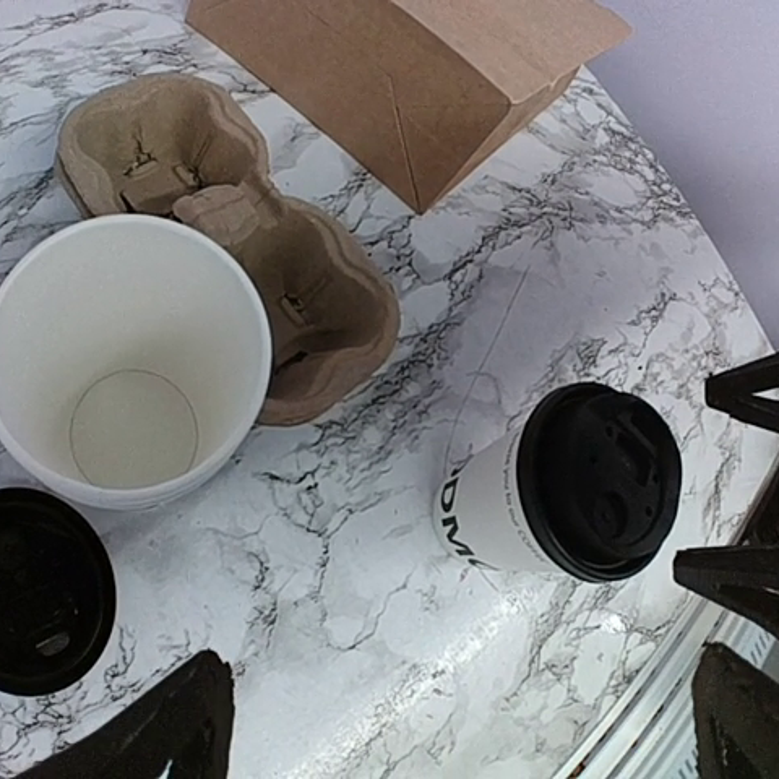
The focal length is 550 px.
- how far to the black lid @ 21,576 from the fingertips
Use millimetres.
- 217 mm.
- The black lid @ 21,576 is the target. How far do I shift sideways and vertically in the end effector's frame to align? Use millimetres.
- Left 196 mm and down 61 mm.
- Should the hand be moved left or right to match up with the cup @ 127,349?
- Left.
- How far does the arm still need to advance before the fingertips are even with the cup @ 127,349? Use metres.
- 0.144 m.
